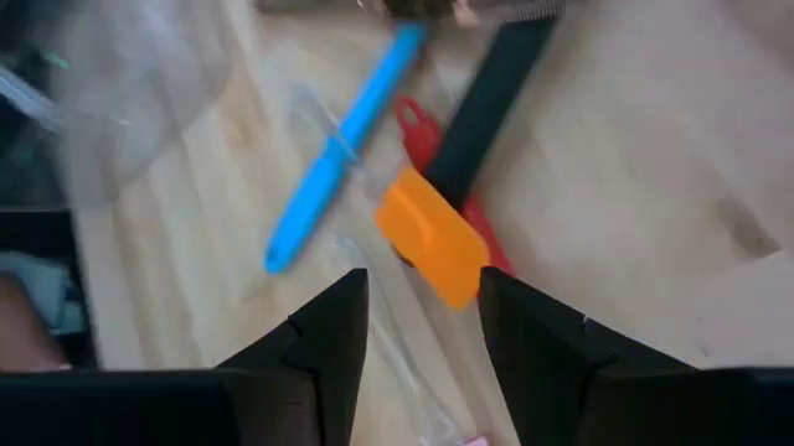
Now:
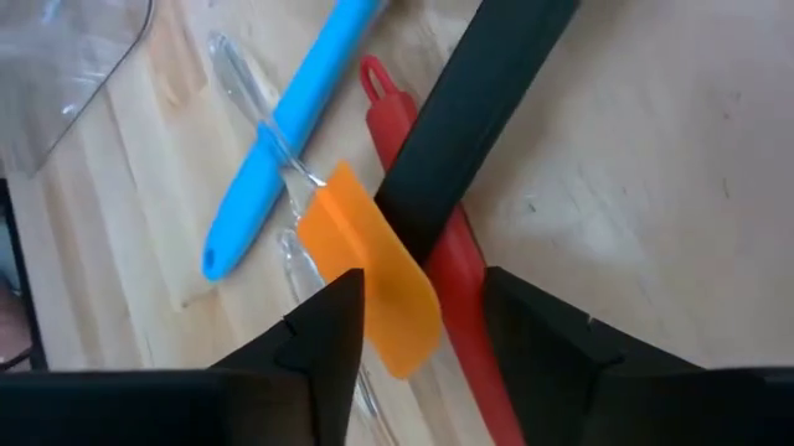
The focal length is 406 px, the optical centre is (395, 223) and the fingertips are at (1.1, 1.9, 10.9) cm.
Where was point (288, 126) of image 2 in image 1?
[350, 137]
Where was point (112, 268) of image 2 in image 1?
[175, 278]
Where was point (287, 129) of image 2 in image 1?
[349, 138]
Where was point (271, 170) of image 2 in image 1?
[330, 176]
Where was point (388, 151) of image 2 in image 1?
[421, 157]
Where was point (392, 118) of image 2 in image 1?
[424, 137]
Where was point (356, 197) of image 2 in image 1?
[418, 184]
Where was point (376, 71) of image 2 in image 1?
[411, 105]
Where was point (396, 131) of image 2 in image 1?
[427, 145]
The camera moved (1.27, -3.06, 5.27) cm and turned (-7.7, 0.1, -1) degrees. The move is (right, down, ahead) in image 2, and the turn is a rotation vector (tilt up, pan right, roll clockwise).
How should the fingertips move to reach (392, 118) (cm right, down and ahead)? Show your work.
Match in image 1: (424, 137)
Lens distortion: small
Corrected for the turn = (424, 137) rotated by (7.7, -0.1, 1) degrees = (426, 79)
Disparity in y = 79 - 118 = -39 px
Pixels from centre = 79 - 223 = -144 px
Depth = (focal length * move down - pixels from centre * move ahead) / disparity = (406 * (-3.06) - (-144) * 5.27) / (-39) = (-1242.36 - (-758.88)) / (-39) = -483.48 / (-39) = 12.4 cm
Right of the camera = (x - centre x) * depth / focal length = (392 - 395) * 12.4 / 406 = -0.1 cm
Down from the camera = (y - centre y) * depth / focal length = (118 - 223) * 12.4 / 406 = -3.2 cm
From the fingertips = (right, down, depth) - fingertips = (-0.1, -3.2, 12.4) - (1.1, 1.9, 10.9) = (-1.2, -5.1, 1.5) cm
Between the fingers? no
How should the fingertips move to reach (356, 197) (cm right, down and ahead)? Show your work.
Match in image 1: (418, 184)
Lens distortion: small
Corrected for the turn = (418, 184) rotated by (7.7, -0.1, 1) degrees = (419, 128)
Disparity in y = 128 - 197 = -69 px
Pixels from centre = 128 - 223 = -95 px
Depth = (focal length * move down - pixels from centre * move ahead) / disparity = (406 * (-3.06) - (-95) * 5.27) / (-69) = (-1242.36 - (-500.65)) / (-69) = -741.71 / (-69) = 10.7 cm
Right of the camera = (x - centre x) * depth / focal length = (356 - 395) * 10.7 / 406 = -1.0 cm
Down from the camera = (y - centre y) * depth / focal length = (197 - 223) * 10.7 / 406 = -0.7 cm
From the fingertips = (right, down, depth) - fingertips = (-1.0, -0.7, 10.7) - (1.1, 1.9, 10.9) = (-2.1, -2.6, -0.2) cm
Between the fingers? no
